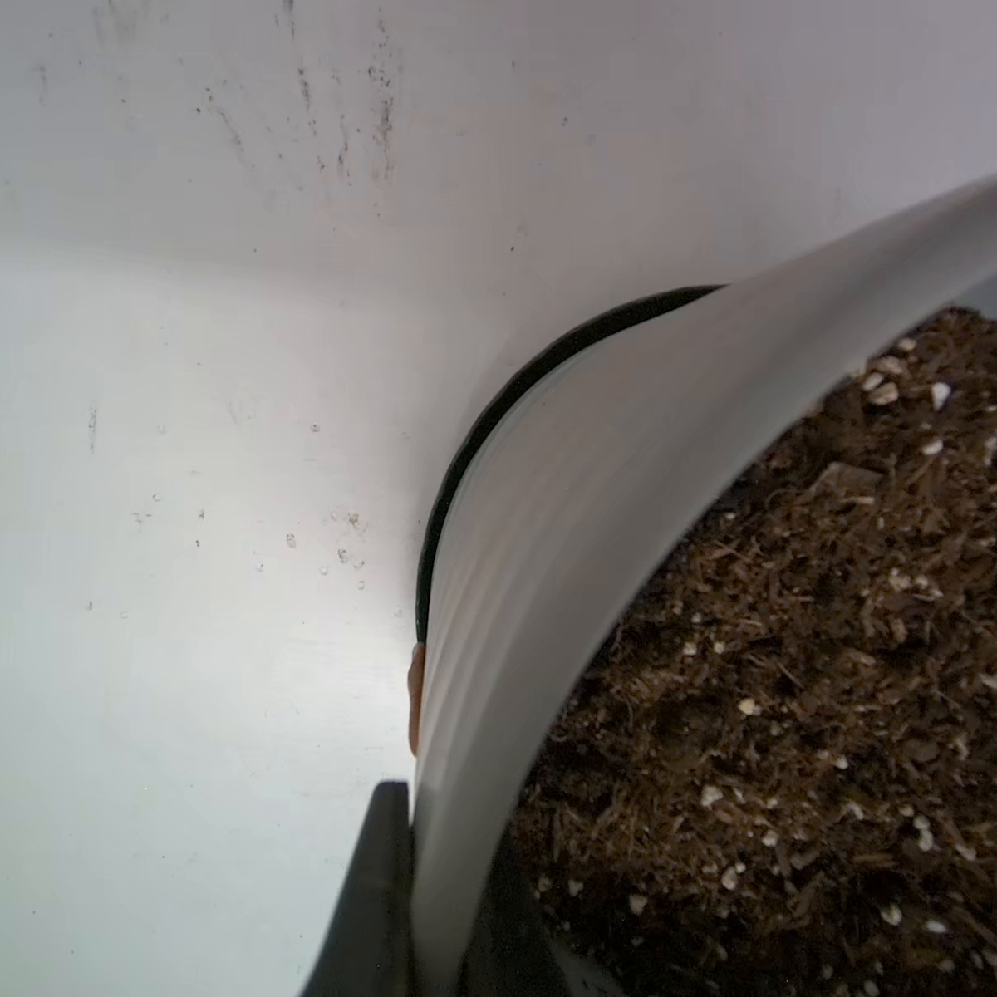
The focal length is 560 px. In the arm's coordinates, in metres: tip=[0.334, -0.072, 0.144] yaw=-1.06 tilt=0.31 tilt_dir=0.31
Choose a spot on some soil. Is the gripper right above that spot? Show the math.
Soil: pixel (867, 780)
Going straight down, the gripper lands at: (419, 563)
Gap right in the image ≈ 0.109 m
Gap up in the image ≈ -0.026 m
Image right, in the arm's axes = (cos(yaw), sin(yaw)) = (cos(-1.06), sin(-1.06)) = (0.489, -0.872)
Image up, in the arm's axes = (-sin(yaw), cos(yaw)) = (0.872, 0.489)
Move = gap right × image right + gap up × image up = 0.109 × (0.489, -0.872) + (-0.026) × (0.872, 0.489) = (0.031, -0.108) m
Goal = tip + move = (0.334, -0.072) + (0.031, -0.108) = (0.365, -0.180) m
Distance to move = √(0.031² + (-0.108)²) = 0.112 m
Lined up (within 0.02 m)? 0.112 ≥ 0.02, so no
